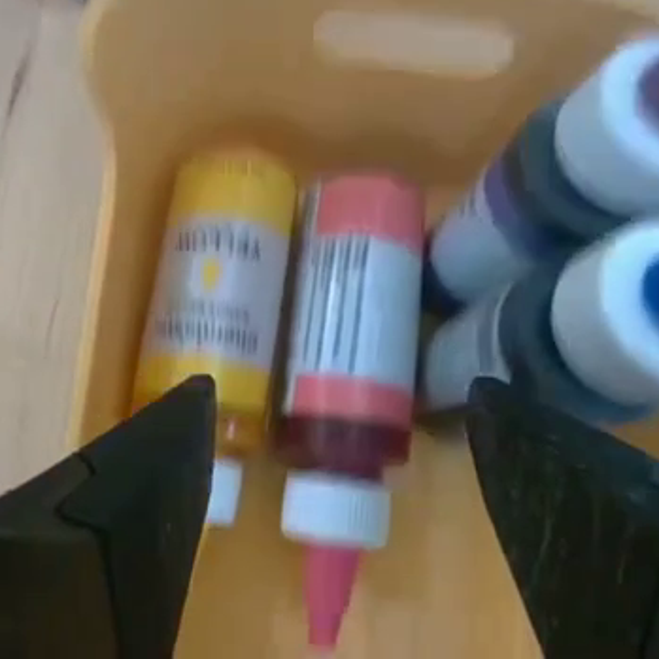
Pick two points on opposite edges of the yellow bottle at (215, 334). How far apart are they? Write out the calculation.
True size ≈ 3.3 cm
Endpoints: (145, 325), (275, 342)
Apparent size = √((275 - 145)² + (342 - 325)²) = 131 px
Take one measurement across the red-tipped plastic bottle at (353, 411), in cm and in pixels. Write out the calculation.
True size ≈ 3.2 cm
Endpoints: (283, 404), (411, 417)
Apparent size = √((411 - 283)² + (417 - 404)²) = 129 px
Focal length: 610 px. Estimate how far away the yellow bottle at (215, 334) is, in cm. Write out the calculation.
Depth = focal length × true size / apparent size = 610 × 3.3 / 131 = 15.4 cm
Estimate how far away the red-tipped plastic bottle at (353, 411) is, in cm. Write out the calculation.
Depth = focal length × true size / apparent size = 610 × 3.2 / 129 = 15.1 cm
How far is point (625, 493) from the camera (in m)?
0.065
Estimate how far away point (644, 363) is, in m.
0.094
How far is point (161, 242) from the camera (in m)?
0.162
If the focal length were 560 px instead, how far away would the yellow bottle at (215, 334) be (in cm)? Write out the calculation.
Depth = focal length × true size / apparent size = 560 × 3.3 / 131 = 14.1 cm
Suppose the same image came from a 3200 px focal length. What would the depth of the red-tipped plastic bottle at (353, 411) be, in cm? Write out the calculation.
Depth = focal length × true size / apparent size = 3200 × 3.2 / 129 = 79.4 cm
